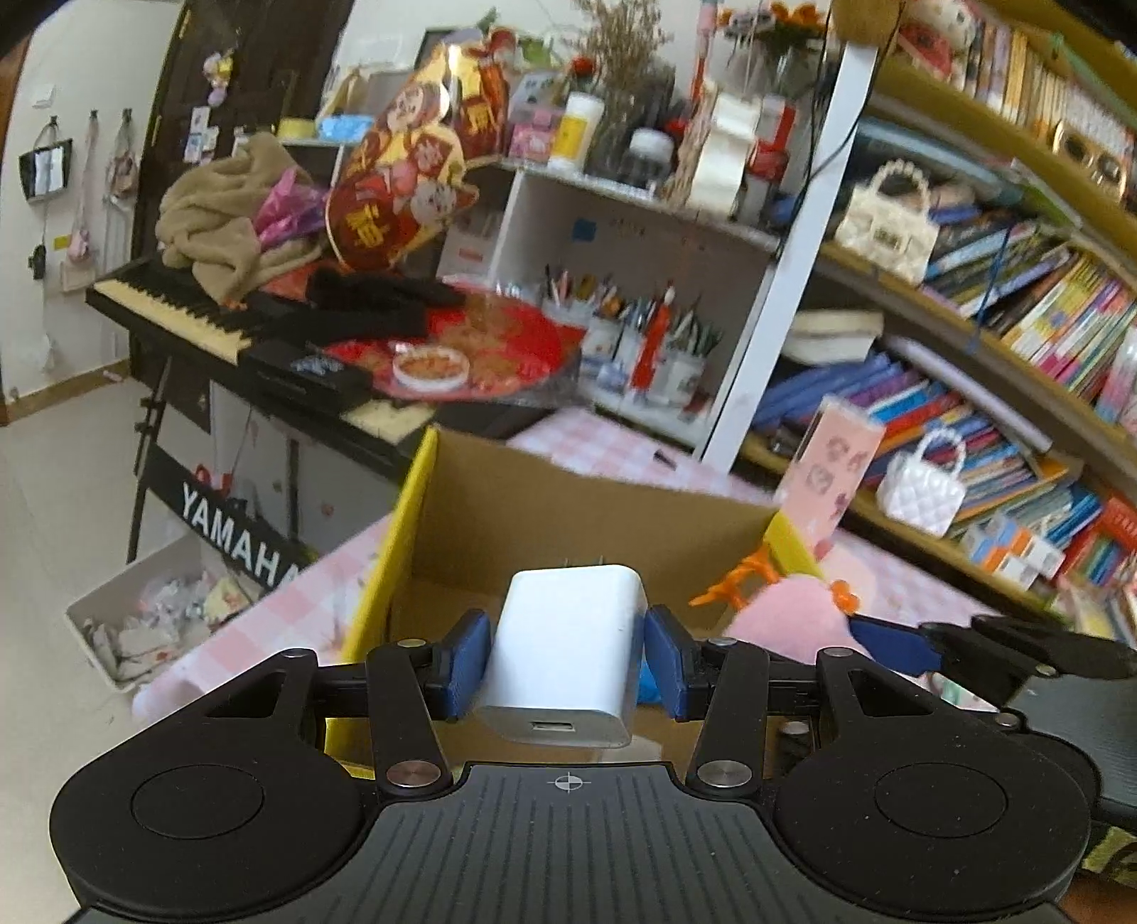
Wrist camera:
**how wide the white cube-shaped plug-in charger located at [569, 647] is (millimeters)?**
About 39 mm

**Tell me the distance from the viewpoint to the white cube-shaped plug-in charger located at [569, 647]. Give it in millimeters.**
About 133 mm

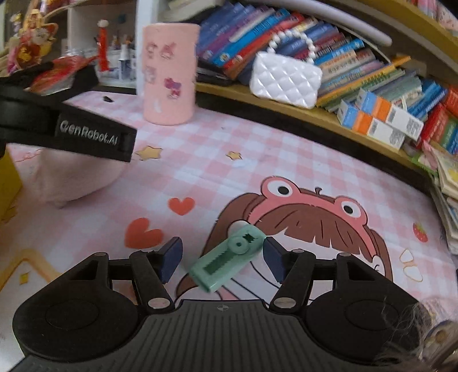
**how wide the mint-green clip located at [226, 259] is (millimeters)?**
About 25 mm

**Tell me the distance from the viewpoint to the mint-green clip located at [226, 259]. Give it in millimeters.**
About 148 mm

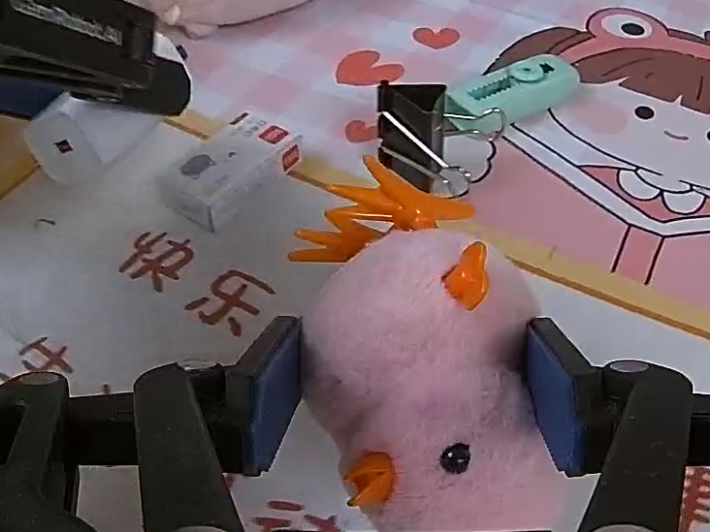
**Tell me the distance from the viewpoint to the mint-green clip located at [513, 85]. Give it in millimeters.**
About 331 mm

